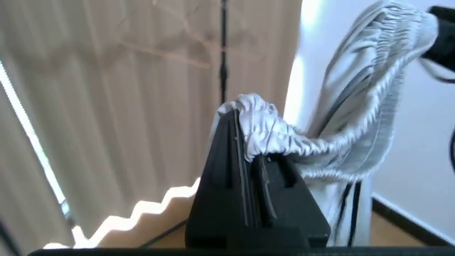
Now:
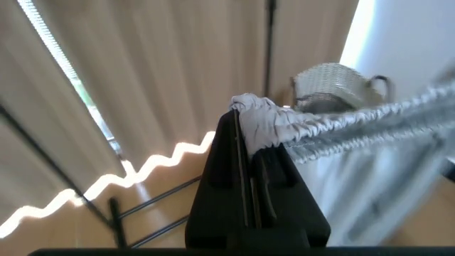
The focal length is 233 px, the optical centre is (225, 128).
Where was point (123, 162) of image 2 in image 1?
[72, 228]
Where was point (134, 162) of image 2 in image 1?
[85, 227]
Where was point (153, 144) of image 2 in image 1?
[111, 203]
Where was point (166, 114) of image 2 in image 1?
[125, 172]
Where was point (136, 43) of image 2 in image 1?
[101, 104]
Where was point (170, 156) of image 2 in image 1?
[128, 217]
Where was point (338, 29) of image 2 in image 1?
[277, 94]
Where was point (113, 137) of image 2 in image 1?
[64, 200]
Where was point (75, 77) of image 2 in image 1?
[34, 136]
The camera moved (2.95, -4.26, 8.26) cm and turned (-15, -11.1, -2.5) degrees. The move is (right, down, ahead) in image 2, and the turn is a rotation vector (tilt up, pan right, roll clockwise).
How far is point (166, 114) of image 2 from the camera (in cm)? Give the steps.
Same point in image 1: (125, 172)
Lens distortion: small
Corrected for the turn = (125, 172) rotated by (15, 11.1, 2.5) degrees = (176, 106)
Shift in x = 176 - 166 = 10 px
Pixels from centre = 176 - 225 = -49 px
Depth = (focal length * move right - pixels from centre * move ahead) / shift = (233 * 2.95 - (-49) * 8.26) / 10 = (687.35 - (-404.74)) / 10 = 1092.09 / 10 = 109.2 cm
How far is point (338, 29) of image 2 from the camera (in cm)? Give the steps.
Same point in image 1: (277, 94)
Lens distortion: small
Corrected for the turn = (277, 94) rotated by (15, 11.1, 2.5) degrees = (337, 26)
Shift in y = 26 - 29 = -3 px, too small to triangulate
Depth ≈ 125.0 cm
